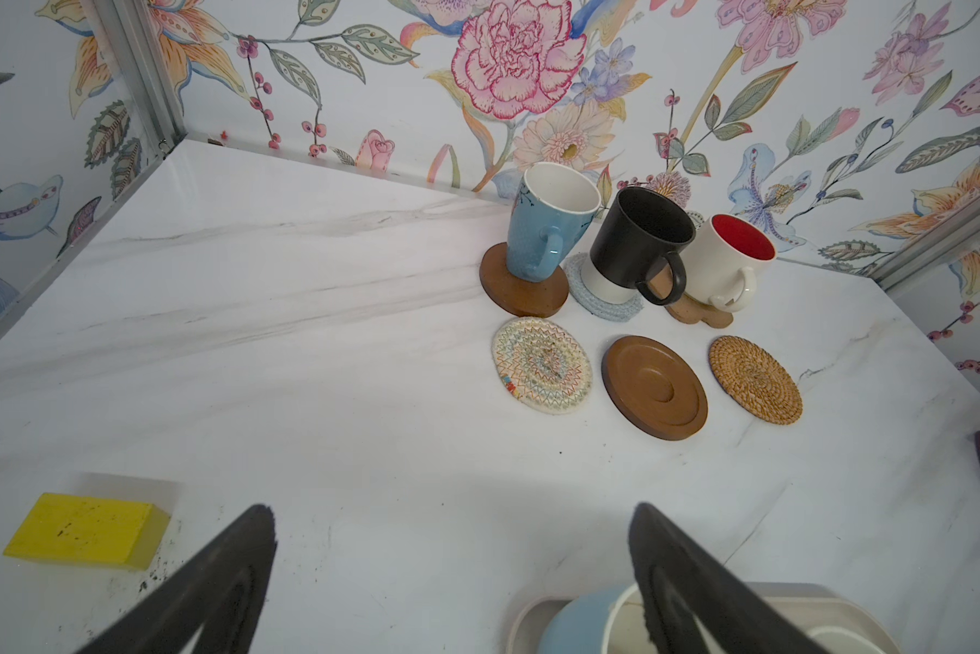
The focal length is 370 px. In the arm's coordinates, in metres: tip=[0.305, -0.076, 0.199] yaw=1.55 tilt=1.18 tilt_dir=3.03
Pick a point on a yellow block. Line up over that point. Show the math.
Yellow block: pixel (89, 530)
Where the gripper would land: (393, 602)
Gap right in the image ≈ -0.175 m
Gap up in the image ≈ 0.026 m
Image right, in the arm's axes = (cos(yaw), sin(yaw)) = (cos(1.55), sin(1.55)) = (0.021, 1.000)
Image up, in the arm's axes = (-sin(yaw), cos(yaw)) = (-1.000, 0.021)
Move = gap right · image right + gap up · image up = -0.175 · (0.021, 1.000) + 0.026 · (-1.000, 0.021) = (-0.030, -0.174) m
Goal = tip + move = (0.305, -0.076) + (-0.030, -0.174) = (0.275, -0.250) m
Distance to move = √((-0.030)² + (-0.174)²) = 0.177 m
Lined up before the move (within 0.02 m)? 0.177 ≥ 0.02, so no
